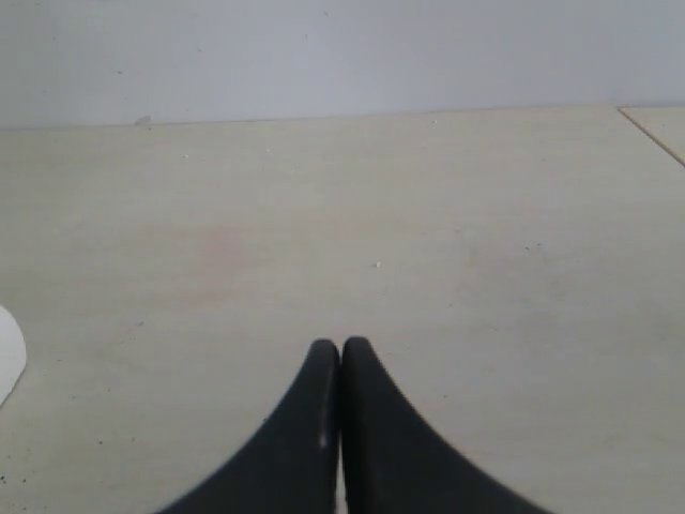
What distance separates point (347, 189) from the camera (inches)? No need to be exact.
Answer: About 21 in.
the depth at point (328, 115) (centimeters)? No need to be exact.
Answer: About 67 cm.
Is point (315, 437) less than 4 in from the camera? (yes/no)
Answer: Yes.
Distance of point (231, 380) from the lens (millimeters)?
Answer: About 332 mm.
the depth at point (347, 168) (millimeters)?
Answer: About 557 mm.
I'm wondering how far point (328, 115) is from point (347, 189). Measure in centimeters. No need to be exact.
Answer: About 18 cm.
